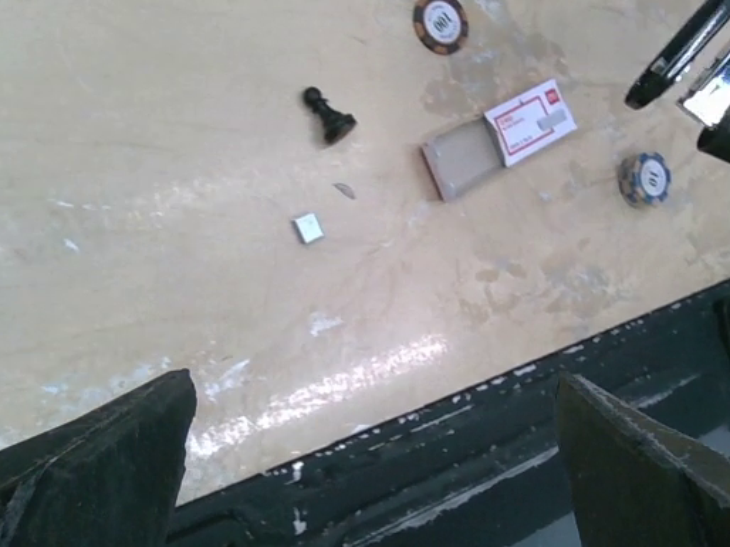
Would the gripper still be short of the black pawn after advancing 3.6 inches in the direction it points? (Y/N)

Y

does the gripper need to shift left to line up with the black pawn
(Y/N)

Y

